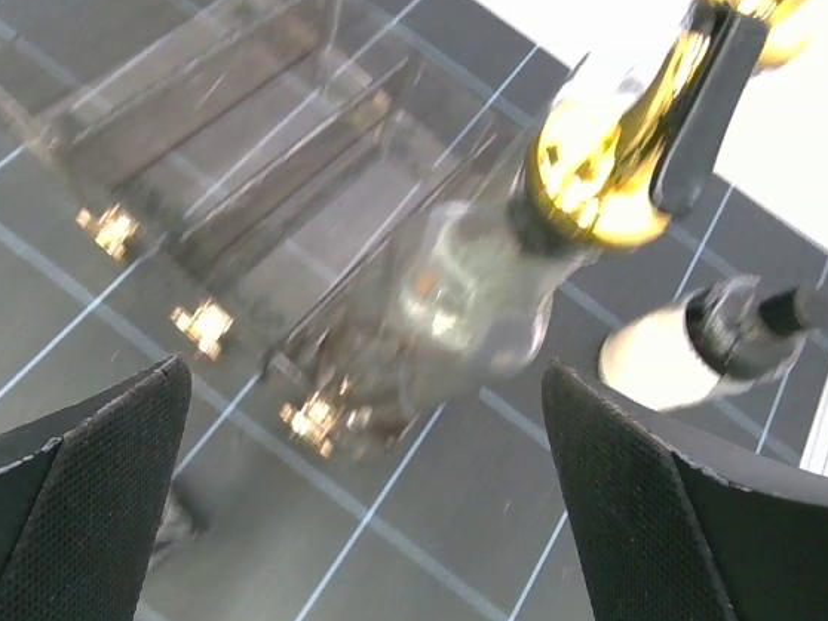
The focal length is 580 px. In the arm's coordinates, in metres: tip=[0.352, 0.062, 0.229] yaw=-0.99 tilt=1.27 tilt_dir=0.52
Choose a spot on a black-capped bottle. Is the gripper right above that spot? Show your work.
Black-capped bottle: pixel (730, 338)
Going straight down, the gripper lands at: (288, 466)
Offset right in the picture ~ 0.221 m
Offset up in the picture ~ 0.061 m
Picture right, in the arm's axes = (cos(yaw), sin(yaw)) = (cos(-0.99), sin(-0.99)) = (0.549, -0.836)
Picture up, in the arm's axes = (-sin(yaw), cos(yaw)) = (0.836, 0.549)
Move = offset right * picture right + offset up * picture up = 0.221 * (0.549, -0.836) + 0.061 * (0.836, 0.549) = (0.172, -0.151) m
Goal = tip + move = (0.352, 0.062) + (0.172, -0.151) = (0.524, -0.089) m
Distance to move = sqrt(0.172**2 + (-0.151)**2) = 0.229 m
Lined up (within 0.02 m)? 0.229 >= 0.02, so no
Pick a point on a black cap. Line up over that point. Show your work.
Black cap: pixel (796, 310)
Going straight down, the gripper lands at: (288, 466)
Offset right in the picture ~ 0.234 m
Offset up in the picture ~ 0.067 m
Picture right, in the arm's axes = (cos(yaw), sin(yaw)) = (cos(-0.99), sin(-0.99)) = (0.549, -0.836)
Picture up, in the arm's axes = (-sin(yaw), cos(yaw)) = (0.836, 0.549)
Move = offset right * picture right + offset up * picture up = 0.234 * (0.549, -0.836) + 0.067 * (0.836, 0.549) = (0.184, -0.159) m
Goal = tip + move = (0.352, 0.062) + (0.184, -0.159) = (0.536, -0.097) m
Distance to move = sqrt(0.184**2 + (-0.159)**2) = 0.243 m
Lined up already (within 0.02 m)? 0.243 >= 0.02, so no
